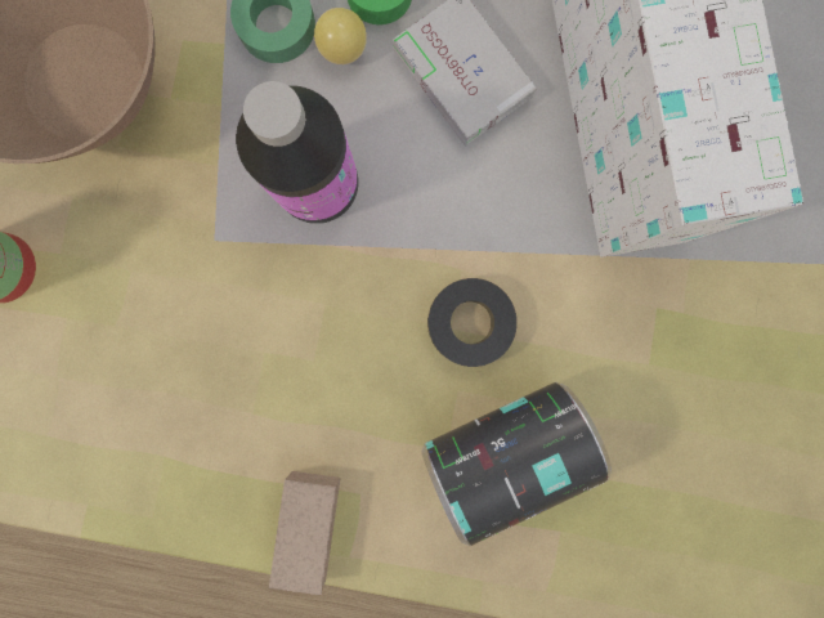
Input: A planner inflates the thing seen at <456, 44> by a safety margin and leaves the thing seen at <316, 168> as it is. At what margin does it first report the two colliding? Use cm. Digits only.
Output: 8
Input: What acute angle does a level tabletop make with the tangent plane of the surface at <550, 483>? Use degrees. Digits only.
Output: 20
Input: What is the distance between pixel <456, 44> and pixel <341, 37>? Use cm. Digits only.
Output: 8
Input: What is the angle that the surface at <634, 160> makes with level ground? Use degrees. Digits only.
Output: 90
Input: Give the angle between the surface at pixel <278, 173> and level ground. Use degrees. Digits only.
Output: 56
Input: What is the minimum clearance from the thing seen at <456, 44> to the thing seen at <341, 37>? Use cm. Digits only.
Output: 2
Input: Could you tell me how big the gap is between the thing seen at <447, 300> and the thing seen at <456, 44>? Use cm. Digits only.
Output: 10
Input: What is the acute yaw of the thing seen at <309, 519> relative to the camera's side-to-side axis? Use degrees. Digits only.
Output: 82
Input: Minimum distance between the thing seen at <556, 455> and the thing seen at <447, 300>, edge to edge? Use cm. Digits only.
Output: 3
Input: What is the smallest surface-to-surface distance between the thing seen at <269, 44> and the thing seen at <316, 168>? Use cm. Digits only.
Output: 7
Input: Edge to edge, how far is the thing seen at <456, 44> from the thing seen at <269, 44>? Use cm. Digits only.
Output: 6
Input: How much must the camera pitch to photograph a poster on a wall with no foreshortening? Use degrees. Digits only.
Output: 88
